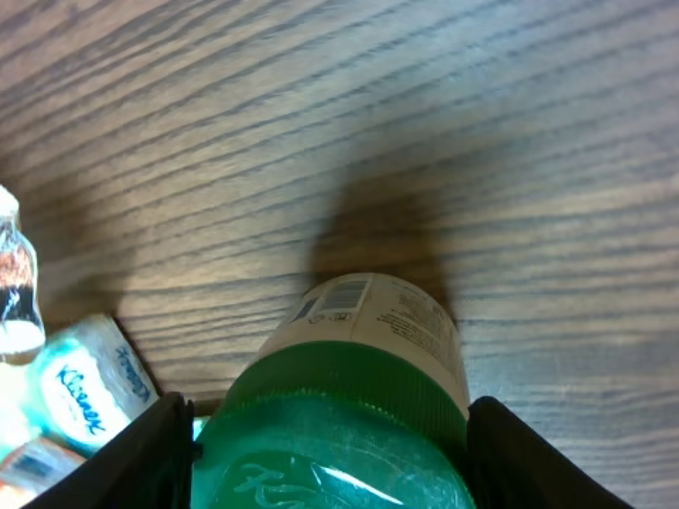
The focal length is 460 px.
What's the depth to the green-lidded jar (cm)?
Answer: Approximately 8 cm
